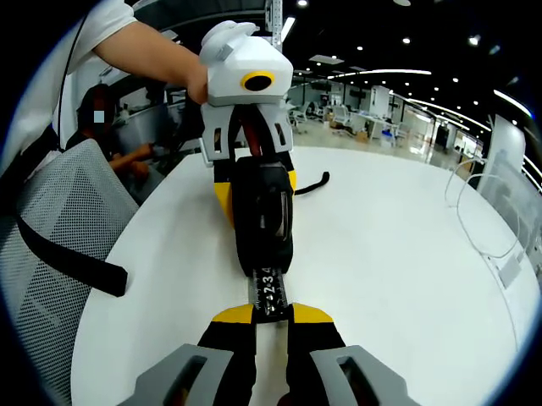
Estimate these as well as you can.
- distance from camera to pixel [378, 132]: 355.8cm
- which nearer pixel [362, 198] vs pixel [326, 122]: Pixel [362, 198]
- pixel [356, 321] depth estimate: 11.4cm
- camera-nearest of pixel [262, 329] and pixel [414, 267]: Pixel [262, 329]
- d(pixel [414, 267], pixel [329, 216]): 12.7cm
